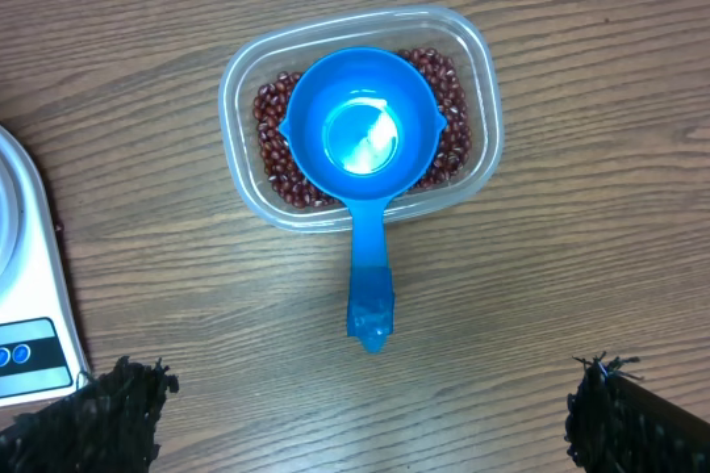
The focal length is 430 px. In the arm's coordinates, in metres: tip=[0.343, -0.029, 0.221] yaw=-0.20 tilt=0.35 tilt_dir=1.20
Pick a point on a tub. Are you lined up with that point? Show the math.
Tub: pixel (475, 79)
Going straight down, the gripper lands at: (357, 273)
Gap right in the picture ≈ 0.069 m
Gap up in the picture ≈ 0.113 m
Picture right, in the arm's axes = (cos(yaw), sin(yaw)) = (cos(-0.20), sin(-0.20)) = (0.980, -0.199)
Picture up, in the arm's axes = (-sin(yaw), cos(yaw)) = (0.199, 0.980)
Move = gap right * picture right + gap up * picture up = 0.069 * (0.980, -0.199) + 0.113 * (0.199, 0.980) = (0.090, 0.097) m
Target = tip + move = (0.343, -0.029) + (0.090, 0.097) = (0.433, 0.068) m
Length of the move = sqrt(0.090^2 + 0.097^2) = 0.132 m
Lined up (within 0.02 m)? 0.132 >= 0.02, so no
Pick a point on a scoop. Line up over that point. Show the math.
Scoop: pixel (363, 132)
Going straight down, the gripper lands at: (357, 273)
Gap right in the picture ≈ 0.004 m
Gap up in the picture ≈ 0.086 m
Picture right, in the arm's axes = (cos(yaw), sin(yaw)) = (cos(-0.20), sin(-0.20)) = (0.980, -0.199)
Picture up, in the arm's axes = (-sin(yaw), cos(yaw)) = (0.199, 0.980)
Move = gap right * picture right + gap up * picture up = 0.004 * (0.980, -0.199) + 0.086 * (0.199, 0.980) = (0.021, 0.083) m
Target = tip + move = (0.343, -0.029) + (0.021, 0.083) = (0.364, 0.054) m
Length of the move = sqrt(0.021^2 + 0.083^2) = 0.086 m
Lined up before the move (within 0.02 m)? 0.086 >= 0.02, so no
